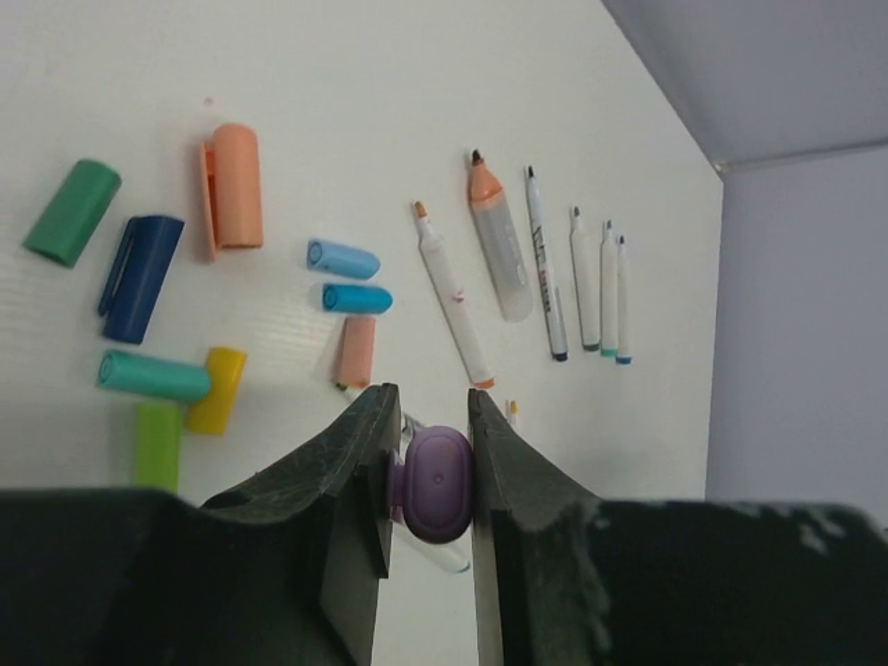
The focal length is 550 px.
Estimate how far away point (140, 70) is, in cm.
17.0
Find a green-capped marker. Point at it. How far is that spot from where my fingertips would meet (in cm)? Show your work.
Where the fingertips would meet: at (433, 397), depth: about 15.0 cm
Green-capped marker: at (65, 225), depth: about 14.8 cm
Ahead = object depth - fingertip depth = 14.8 - 15.0 = -0.2 cm
Right of the fingertips: about -10.1 cm
Down from the fingertips: about -4.7 cm
Distance = sqrt(ahead^2 + right^2 + down^2) = sqrt((-0.2)^2 + (-10.1)^2 + (-4.7)^2) = 11.1 cm
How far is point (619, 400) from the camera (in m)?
0.486
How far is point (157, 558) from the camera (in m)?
0.037
